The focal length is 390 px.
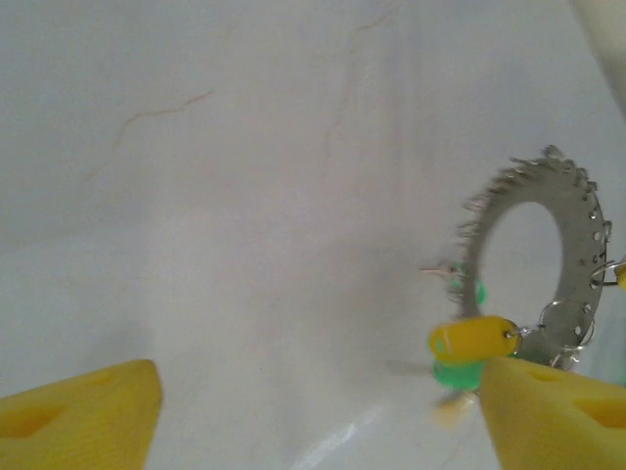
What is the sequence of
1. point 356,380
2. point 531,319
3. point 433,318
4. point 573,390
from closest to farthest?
point 573,390, point 356,380, point 433,318, point 531,319

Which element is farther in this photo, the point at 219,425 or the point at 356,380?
the point at 356,380

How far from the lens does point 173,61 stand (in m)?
0.294

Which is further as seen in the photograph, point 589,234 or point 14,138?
point 14,138

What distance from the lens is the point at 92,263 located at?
239 mm

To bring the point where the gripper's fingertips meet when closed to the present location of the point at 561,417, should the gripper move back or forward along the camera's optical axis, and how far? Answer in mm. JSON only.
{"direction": "back", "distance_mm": 29}

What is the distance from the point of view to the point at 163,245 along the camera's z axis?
26.0 cm

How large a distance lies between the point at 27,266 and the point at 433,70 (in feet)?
1.354

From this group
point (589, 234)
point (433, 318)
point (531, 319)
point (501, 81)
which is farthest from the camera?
point (501, 81)

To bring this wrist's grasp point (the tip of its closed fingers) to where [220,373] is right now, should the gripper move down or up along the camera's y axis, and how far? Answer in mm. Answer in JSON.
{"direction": "down", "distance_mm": 58}

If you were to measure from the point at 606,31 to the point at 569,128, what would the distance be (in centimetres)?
23.4

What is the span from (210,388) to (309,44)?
0.303m

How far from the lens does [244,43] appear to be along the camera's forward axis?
32.5 centimetres

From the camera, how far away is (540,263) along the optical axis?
427 millimetres

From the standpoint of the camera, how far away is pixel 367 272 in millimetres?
325

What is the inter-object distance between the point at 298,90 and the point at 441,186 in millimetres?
169

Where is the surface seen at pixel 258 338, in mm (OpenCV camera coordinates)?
(-39, 74, 273)

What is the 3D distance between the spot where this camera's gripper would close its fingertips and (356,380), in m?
0.222

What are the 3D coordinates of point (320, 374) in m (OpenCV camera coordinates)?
(0.005, 0.104, 0.286)

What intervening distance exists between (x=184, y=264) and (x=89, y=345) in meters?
0.073

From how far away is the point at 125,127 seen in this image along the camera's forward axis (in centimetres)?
26.6

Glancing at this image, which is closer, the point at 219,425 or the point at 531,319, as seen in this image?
the point at 219,425

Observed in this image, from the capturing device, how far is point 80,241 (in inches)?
9.41

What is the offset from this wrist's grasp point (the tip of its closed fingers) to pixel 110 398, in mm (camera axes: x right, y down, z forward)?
(-41, -3, -19)

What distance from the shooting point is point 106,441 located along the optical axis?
0.073 m

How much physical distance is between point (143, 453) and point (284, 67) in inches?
12.54

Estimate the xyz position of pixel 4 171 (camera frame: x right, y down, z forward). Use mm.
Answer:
(-187, -38, 230)
